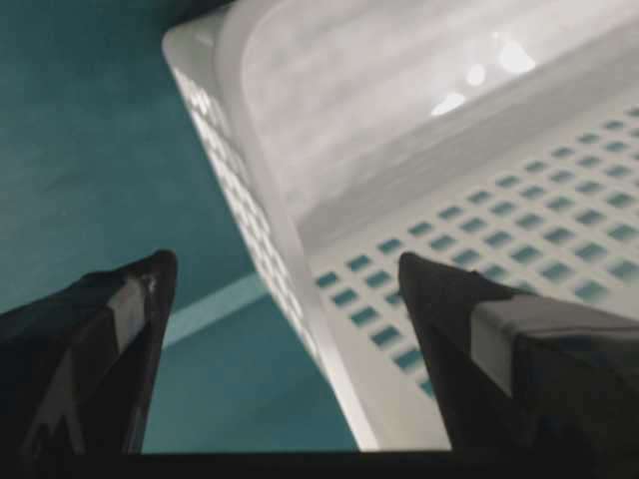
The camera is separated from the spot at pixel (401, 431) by 19 cm.
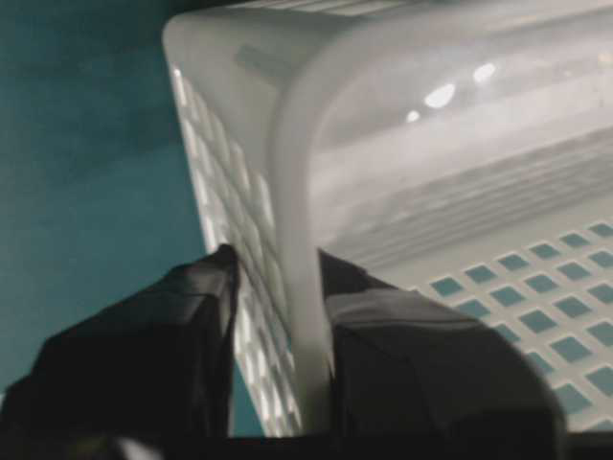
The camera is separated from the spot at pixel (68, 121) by 18 cm.
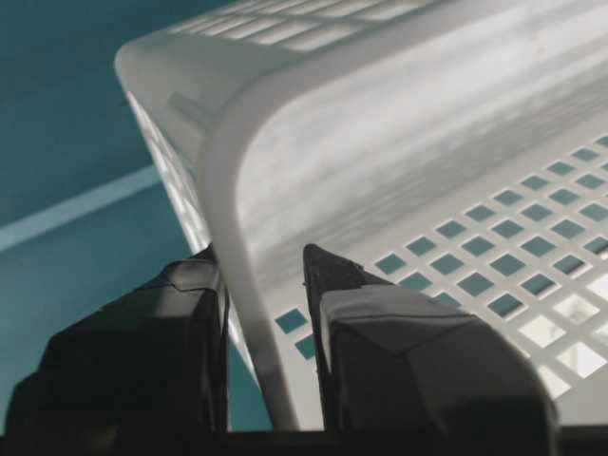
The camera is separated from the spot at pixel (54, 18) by 33 cm.
